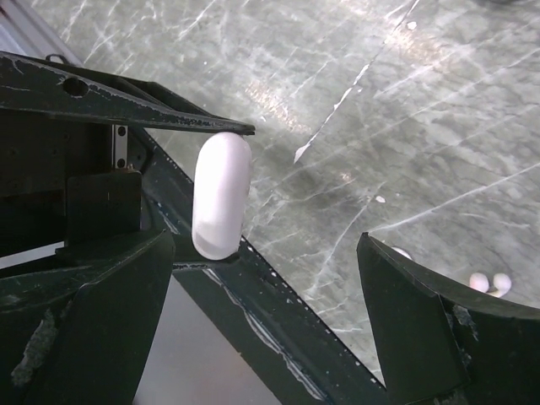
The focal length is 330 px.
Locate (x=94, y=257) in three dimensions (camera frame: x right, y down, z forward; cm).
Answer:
(-9.0, 2.8, 16.3)

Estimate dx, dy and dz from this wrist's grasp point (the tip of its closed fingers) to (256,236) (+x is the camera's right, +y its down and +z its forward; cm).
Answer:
(-1.6, 2.1, 21.3)

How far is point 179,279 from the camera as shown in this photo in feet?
1.392

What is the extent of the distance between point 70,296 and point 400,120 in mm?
266

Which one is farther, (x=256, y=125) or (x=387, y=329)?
(x=256, y=125)

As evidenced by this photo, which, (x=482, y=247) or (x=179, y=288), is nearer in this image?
(x=482, y=247)

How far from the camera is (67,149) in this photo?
17.1 centimetres

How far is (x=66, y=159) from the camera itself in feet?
0.563

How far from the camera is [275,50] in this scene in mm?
318

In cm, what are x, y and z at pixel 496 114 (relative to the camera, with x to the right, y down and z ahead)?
(16.4, -6.4, 24.4)

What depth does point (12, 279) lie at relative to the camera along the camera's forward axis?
0.143 meters

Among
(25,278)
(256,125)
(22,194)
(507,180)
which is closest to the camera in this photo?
(25,278)

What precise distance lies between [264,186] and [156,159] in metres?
0.156

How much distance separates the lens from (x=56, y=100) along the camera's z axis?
0.446 feet

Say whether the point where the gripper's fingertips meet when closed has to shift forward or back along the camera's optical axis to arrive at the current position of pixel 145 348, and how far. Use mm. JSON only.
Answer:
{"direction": "back", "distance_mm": 31}

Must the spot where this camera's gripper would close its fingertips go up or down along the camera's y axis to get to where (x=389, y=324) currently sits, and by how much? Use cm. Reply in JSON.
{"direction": "down", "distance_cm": 2.2}

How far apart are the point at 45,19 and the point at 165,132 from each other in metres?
0.284

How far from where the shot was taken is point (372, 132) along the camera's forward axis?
0.288 m

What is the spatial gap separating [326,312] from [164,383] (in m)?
0.295

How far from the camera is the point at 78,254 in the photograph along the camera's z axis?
0.166 m

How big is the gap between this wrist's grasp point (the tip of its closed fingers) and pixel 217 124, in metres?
0.061

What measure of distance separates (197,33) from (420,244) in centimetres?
31.2

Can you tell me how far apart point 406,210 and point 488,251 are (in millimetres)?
70

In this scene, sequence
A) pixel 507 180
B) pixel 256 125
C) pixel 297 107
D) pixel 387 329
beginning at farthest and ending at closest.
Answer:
pixel 256 125
pixel 297 107
pixel 507 180
pixel 387 329

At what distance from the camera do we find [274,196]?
34.4cm

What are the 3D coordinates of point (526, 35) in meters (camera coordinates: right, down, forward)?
(0.175, -0.115, 0.229)

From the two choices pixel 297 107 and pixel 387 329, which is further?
pixel 297 107
